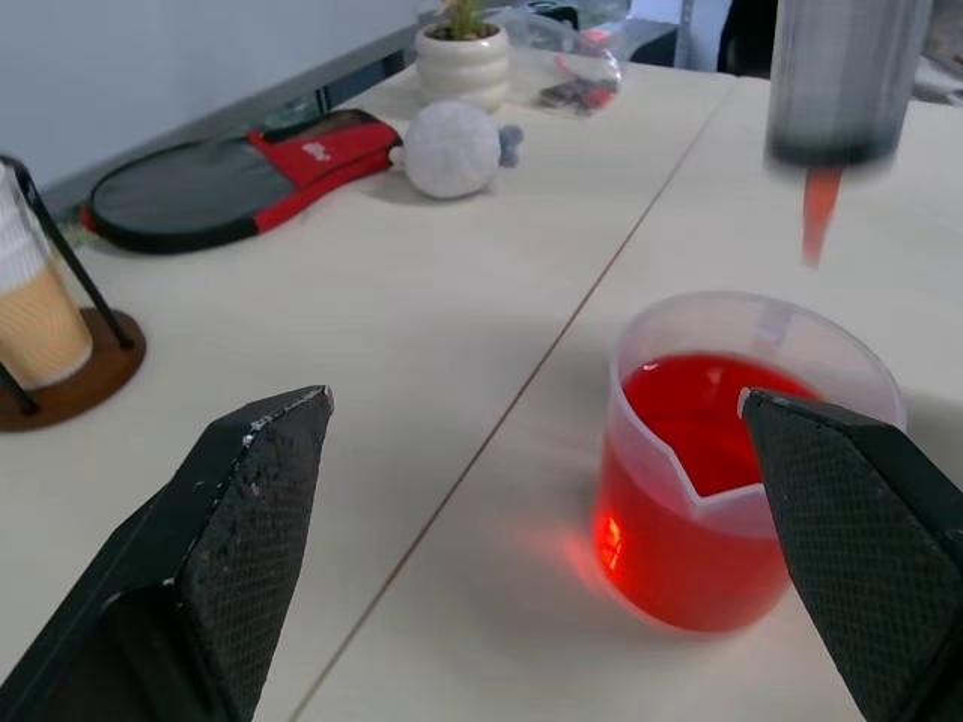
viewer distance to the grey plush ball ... 45.2 cm.
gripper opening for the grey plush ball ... 7.5 cm.
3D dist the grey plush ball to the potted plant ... 16.7 cm.
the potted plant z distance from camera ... 56.1 cm.
